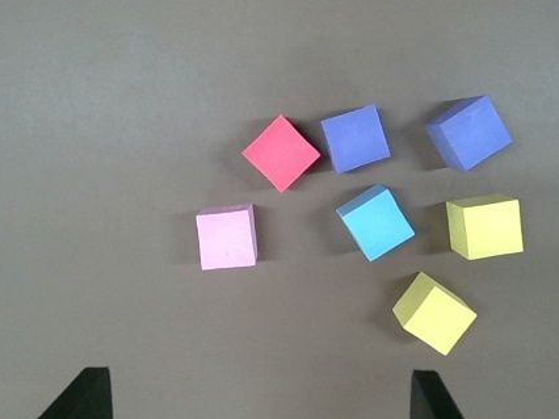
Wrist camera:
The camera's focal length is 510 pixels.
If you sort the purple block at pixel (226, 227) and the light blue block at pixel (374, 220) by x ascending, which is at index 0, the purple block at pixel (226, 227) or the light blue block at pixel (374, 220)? the purple block
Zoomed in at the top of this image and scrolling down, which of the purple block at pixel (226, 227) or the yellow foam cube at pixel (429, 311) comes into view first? the purple block
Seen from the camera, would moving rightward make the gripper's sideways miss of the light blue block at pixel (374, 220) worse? no
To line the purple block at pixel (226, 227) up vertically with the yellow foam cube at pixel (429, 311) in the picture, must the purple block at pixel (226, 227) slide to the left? no
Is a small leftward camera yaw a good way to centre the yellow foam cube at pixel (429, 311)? no
